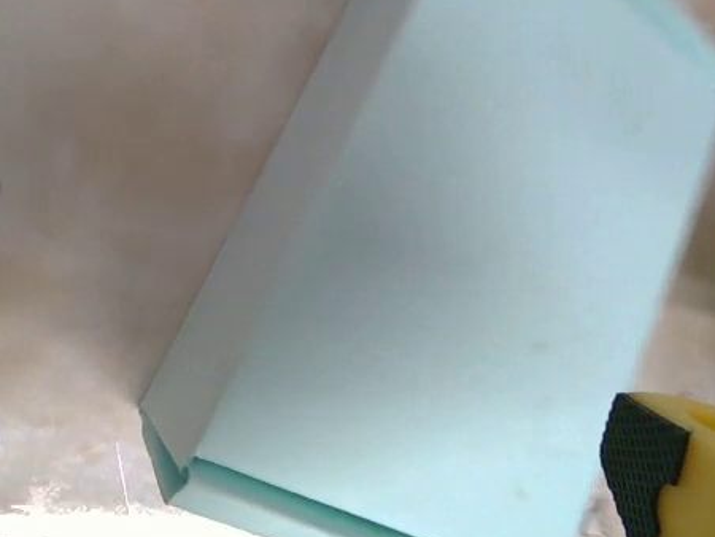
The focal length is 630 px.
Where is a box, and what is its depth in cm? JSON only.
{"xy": [463, 267], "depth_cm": 13.7}
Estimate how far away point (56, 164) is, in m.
0.14
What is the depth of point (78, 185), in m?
0.14
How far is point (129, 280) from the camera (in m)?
0.15
